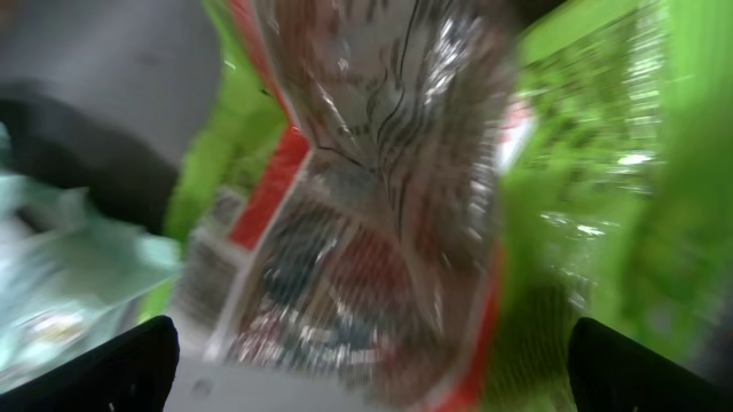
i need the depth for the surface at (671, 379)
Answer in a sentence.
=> Its depth is about 6.3 cm.
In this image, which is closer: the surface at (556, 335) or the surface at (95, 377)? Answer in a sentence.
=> That's the surface at (95, 377).
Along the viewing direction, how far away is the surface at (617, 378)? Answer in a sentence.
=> I'd estimate 7.1 cm.
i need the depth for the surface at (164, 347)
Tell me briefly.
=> 8.3 cm, roughly.
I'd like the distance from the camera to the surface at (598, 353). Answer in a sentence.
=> The camera is 7.7 cm from the surface at (598, 353).
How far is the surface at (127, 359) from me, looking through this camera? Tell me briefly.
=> Approximately 7.2 cm.
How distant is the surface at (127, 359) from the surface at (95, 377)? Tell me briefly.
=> roughly 0.7 cm
